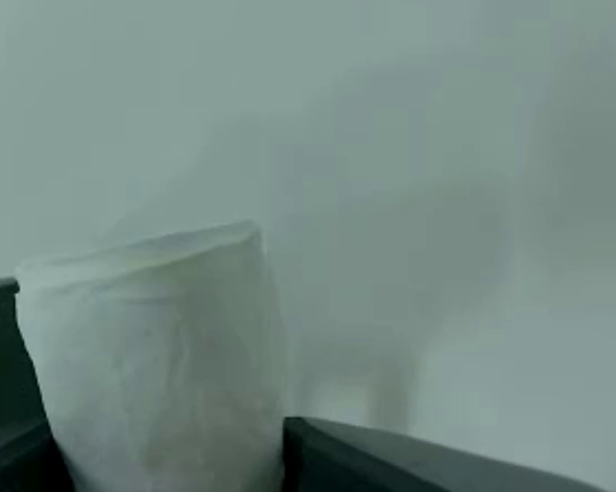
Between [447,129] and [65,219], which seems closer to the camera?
[65,219]

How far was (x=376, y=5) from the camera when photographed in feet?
0.613

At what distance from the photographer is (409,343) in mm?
194

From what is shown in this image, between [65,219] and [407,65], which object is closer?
[65,219]

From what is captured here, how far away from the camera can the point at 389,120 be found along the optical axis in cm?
18.8

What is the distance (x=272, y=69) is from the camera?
0.176 m

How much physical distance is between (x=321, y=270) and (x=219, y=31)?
145 millimetres

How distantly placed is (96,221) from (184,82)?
95 mm

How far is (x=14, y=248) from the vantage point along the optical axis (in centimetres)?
14.9

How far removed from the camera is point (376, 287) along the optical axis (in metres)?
0.189

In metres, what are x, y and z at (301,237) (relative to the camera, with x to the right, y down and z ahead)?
(-0.003, -0.005, 0.180)

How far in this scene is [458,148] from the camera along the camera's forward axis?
0.196 metres

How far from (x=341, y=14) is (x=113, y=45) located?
13.6 centimetres

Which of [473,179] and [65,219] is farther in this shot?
[473,179]

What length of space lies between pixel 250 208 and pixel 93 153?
0.097 meters

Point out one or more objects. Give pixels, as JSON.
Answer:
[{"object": "new roll", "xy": [166, 437]}]

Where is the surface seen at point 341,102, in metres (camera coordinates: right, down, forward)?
(0.021, -0.077, 0.183)

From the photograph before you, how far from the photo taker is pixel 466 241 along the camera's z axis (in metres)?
0.198
